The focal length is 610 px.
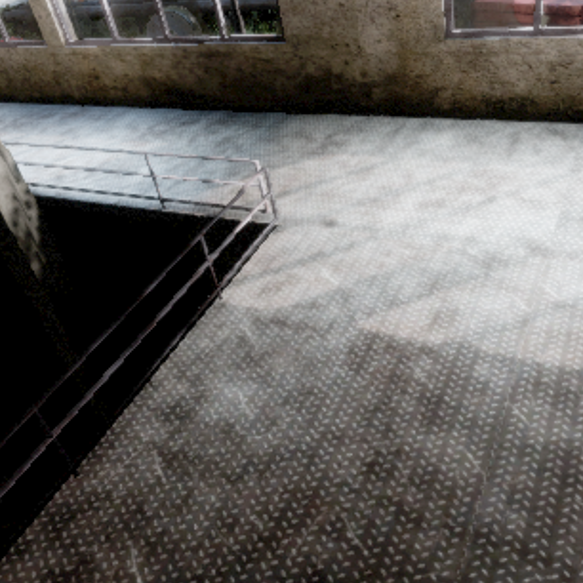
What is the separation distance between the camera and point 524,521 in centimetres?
325

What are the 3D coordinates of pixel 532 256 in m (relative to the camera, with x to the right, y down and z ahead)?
(1.99, -0.29, 4.97)

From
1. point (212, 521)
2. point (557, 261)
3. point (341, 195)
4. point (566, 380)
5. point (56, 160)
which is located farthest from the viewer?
point (56, 160)

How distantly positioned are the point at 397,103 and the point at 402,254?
113 inches

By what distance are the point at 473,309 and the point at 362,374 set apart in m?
1.04

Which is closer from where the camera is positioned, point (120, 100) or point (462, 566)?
point (462, 566)

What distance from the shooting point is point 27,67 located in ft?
32.3

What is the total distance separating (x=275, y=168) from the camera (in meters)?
6.99

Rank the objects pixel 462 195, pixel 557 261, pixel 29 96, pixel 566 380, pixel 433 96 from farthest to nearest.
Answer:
pixel 29 96
pixel 433 96
pixel 462 195
pixel 557 261
pixel 566 380

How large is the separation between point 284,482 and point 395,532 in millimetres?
736

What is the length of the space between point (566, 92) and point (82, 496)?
602cm

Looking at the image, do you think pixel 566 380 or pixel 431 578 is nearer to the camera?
pixel 431 578

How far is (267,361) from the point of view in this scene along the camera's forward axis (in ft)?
15.0

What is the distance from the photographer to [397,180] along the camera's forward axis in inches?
249

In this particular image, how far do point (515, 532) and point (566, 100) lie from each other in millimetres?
4992

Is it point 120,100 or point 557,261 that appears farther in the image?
point 120,100

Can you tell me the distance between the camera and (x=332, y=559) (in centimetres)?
329

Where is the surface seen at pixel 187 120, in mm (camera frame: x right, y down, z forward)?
(-1434, -2374, 8574)

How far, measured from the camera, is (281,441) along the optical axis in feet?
13.0

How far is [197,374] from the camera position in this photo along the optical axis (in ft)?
15.1

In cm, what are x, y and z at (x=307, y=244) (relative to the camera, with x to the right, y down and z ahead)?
(16, -43, 567)

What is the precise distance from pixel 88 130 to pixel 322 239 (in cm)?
492

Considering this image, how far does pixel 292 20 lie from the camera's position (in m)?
7.32
